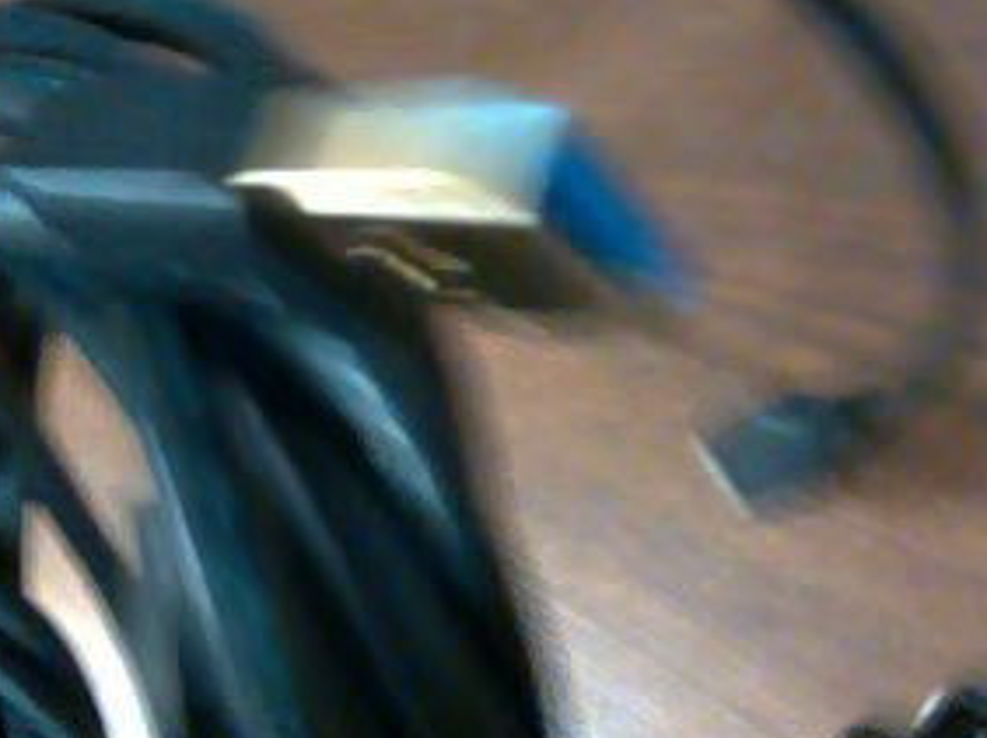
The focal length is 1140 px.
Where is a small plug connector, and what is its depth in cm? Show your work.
Pixel: (792, 445)
Edges: (723, 485), (875, 398)
Size in the image = √((875 - 723)² + (485 - 398)²) = 175 px
True size ≈ 3.5 cm
Depth = focal length × true size / size in the image = 1140 × 3.5 / 175 = 22.8 cm
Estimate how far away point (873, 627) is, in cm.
21.0
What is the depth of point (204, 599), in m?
0.096
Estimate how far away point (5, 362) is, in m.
0.126
